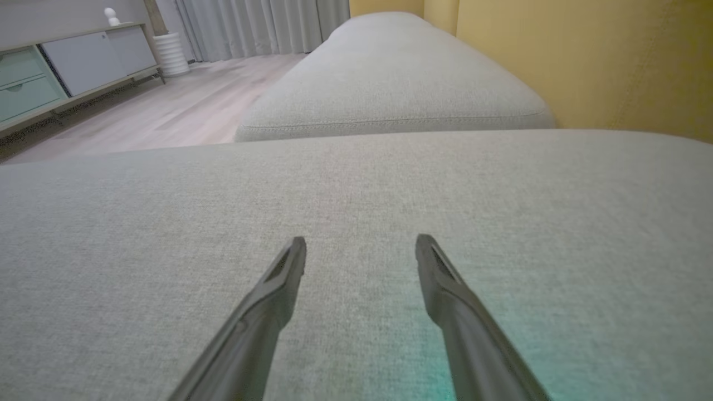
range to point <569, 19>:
43.3cm.
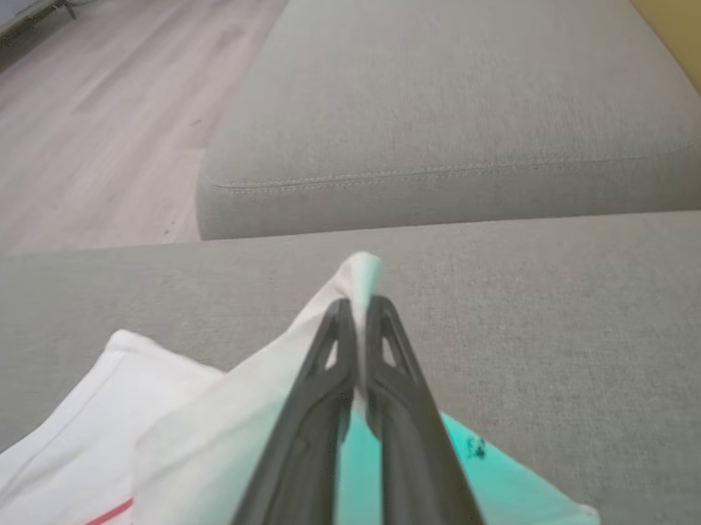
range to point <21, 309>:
33.8cm.
